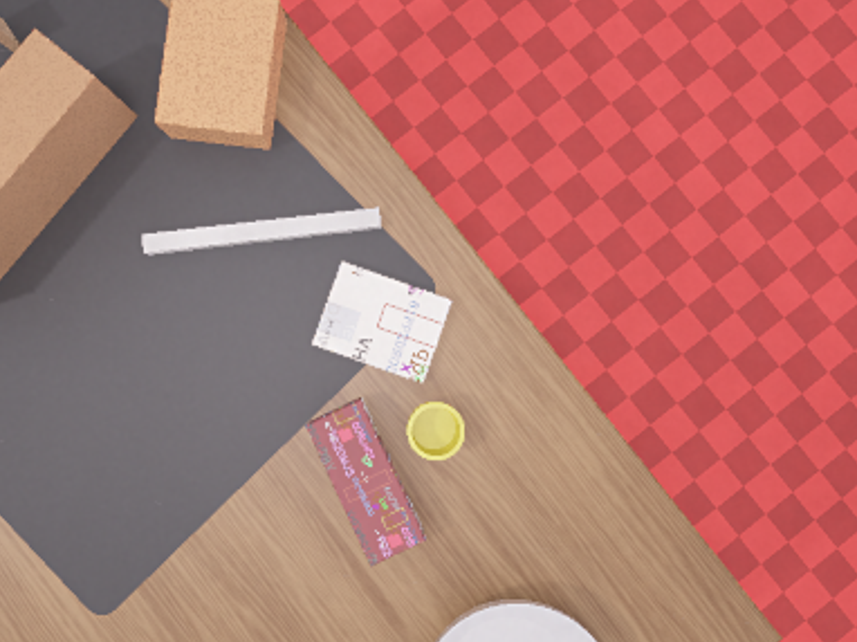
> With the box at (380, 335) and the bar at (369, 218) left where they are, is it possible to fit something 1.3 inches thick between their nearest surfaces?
no
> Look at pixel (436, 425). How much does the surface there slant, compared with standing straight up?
about 89°
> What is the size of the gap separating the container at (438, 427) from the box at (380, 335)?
about 0.5 inches
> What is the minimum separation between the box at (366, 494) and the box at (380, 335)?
about 0.9 inches
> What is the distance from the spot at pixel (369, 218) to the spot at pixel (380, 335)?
about 3.1 inches
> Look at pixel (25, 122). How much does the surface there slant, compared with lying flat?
about 0°
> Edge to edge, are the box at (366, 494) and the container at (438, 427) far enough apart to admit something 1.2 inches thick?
no
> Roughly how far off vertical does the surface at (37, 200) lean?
about 0°
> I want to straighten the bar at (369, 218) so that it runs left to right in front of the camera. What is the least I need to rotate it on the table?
about 7°
